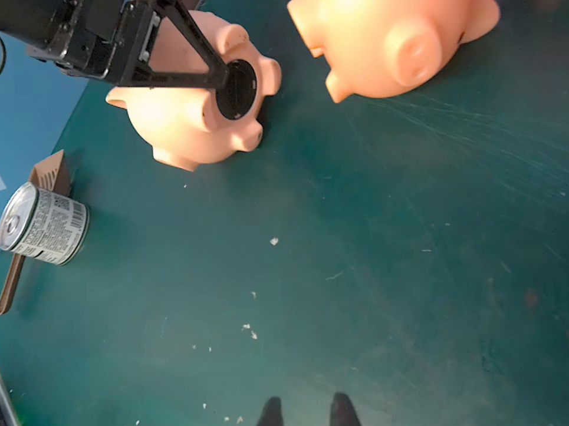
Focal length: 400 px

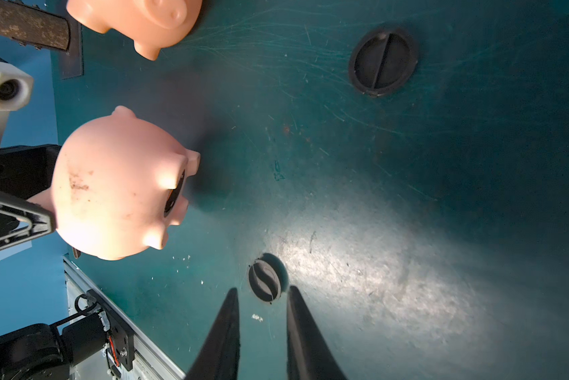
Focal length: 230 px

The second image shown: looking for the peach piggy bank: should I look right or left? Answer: Left.
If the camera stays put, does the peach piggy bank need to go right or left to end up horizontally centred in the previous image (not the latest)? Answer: Left.
